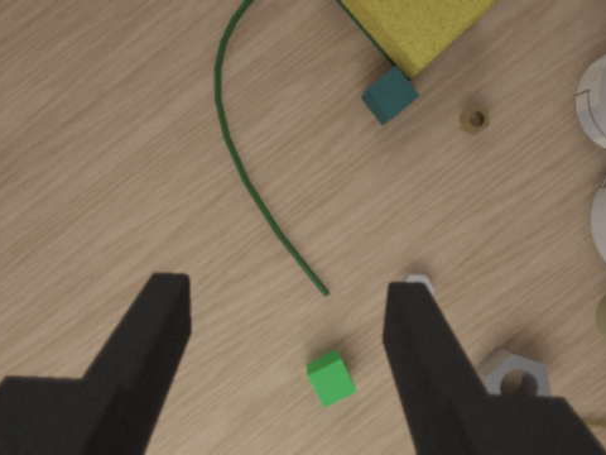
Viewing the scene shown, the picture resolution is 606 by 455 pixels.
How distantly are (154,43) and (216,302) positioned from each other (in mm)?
175

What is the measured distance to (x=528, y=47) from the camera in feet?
1.06

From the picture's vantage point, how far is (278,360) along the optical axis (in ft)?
1.06

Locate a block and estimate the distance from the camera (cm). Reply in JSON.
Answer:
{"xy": [389, 95], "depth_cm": 29.8}

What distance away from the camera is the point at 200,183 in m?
0.32

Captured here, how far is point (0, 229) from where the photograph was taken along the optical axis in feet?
1.03

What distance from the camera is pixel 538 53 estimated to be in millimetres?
324

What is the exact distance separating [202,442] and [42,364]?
0.390 feet

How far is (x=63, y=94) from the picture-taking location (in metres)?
0.31

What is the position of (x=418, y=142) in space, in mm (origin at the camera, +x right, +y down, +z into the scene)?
(76, -57, 323)

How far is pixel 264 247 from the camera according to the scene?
321 mm

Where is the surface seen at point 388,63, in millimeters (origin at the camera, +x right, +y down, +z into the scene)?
(56, -108, 321)

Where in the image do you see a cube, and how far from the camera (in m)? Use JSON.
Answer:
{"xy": [330, 378], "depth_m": 0.301}

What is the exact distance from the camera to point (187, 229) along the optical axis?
0.32m

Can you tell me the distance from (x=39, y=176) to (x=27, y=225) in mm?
34

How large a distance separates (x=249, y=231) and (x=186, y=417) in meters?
0.13

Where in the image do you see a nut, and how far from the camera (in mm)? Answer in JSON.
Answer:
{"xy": [482, 120], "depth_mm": 318}
